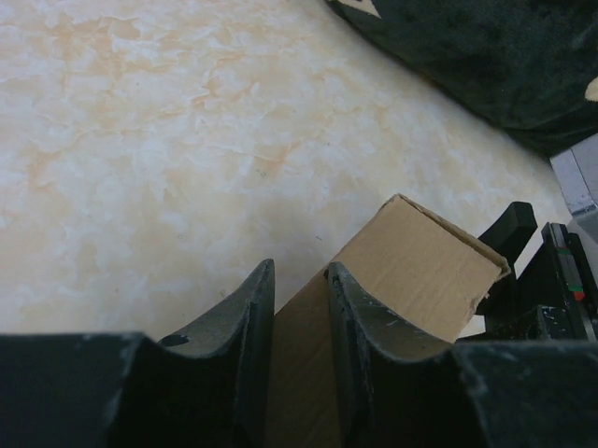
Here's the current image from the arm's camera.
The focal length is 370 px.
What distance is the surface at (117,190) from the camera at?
Roughly 305 mm from the viewpoint.
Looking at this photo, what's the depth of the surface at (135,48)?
Approximately 355 mm.
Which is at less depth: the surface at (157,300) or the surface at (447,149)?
The surface at (157,300) is nearer.
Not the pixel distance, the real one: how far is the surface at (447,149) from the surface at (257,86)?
Roughly 247 mm.
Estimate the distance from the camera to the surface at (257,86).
391 mm, roughly.
